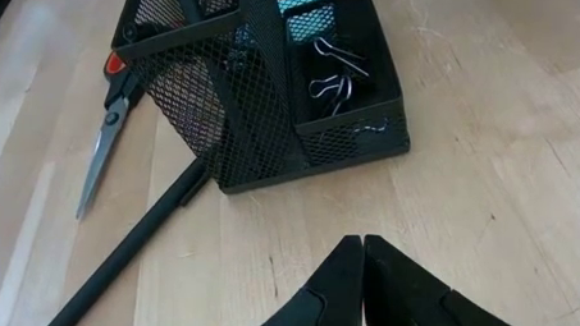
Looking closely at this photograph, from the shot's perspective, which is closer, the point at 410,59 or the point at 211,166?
the point at 211,166

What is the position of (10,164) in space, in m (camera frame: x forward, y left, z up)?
(0.321, 0.210, -0.001)

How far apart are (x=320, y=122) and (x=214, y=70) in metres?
0.053

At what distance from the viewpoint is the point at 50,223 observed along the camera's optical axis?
10.40 inches

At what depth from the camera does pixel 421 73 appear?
24.0 cm

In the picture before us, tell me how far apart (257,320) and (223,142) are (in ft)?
0.271

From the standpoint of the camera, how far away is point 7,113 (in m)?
0.374

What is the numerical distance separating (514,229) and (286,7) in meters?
0.218

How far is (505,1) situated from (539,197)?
14.5 cm

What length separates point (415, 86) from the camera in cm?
23.6

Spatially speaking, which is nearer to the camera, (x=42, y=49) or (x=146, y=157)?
(x=146, y=157)

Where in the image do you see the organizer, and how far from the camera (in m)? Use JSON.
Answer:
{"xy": [264, 72], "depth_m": 0.176}

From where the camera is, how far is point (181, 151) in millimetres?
267

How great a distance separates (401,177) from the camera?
20.1 cm

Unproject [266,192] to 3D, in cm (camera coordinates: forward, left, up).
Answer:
(22.3, 1.2, -1.6)

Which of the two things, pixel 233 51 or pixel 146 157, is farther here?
pixel 146 157

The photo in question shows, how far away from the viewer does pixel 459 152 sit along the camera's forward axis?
0.199m

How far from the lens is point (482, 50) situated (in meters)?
0.236
